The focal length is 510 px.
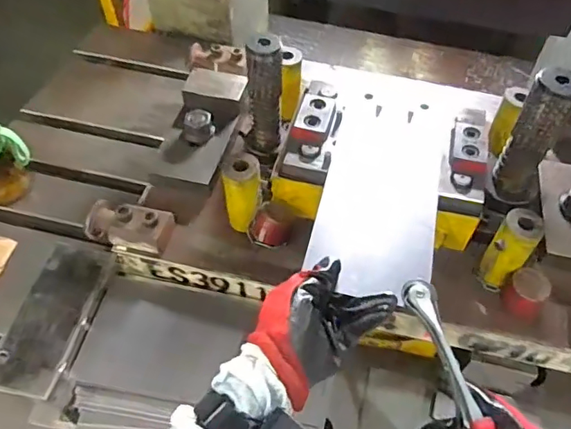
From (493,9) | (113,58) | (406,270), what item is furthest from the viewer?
(113,58)

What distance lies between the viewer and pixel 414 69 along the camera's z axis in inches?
52.38

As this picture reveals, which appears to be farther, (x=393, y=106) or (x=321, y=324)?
(x=393, y=106)

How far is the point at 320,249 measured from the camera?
491 millimetres

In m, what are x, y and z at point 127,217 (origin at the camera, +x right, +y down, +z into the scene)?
(-0.174, 0.004, 0.574)

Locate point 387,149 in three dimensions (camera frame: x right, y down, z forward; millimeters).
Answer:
(119, -76, 582)

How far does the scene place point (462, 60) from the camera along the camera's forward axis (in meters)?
1.373

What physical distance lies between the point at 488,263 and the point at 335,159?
0.678 feet

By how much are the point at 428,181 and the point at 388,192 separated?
1.93 inches

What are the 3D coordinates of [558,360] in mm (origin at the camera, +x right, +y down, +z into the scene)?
(299, 159, 537)

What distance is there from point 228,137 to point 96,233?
0.199m

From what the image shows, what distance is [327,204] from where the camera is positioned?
0.524 metres

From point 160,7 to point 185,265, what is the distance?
669 mm

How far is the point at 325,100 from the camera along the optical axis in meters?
0.615

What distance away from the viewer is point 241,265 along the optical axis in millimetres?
590

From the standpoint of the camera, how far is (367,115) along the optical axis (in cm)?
61.0

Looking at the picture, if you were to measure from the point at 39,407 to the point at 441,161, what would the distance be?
552mm

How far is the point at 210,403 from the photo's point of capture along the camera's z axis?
0.382m

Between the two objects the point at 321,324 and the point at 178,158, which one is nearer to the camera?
the point at 321,324

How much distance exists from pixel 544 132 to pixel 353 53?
93.8 cm

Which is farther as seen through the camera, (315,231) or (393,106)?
(393,106)

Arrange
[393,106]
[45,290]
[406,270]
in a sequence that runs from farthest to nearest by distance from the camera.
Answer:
[393,106] > [45,290] > [406,270]

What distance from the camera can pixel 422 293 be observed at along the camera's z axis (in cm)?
44.0
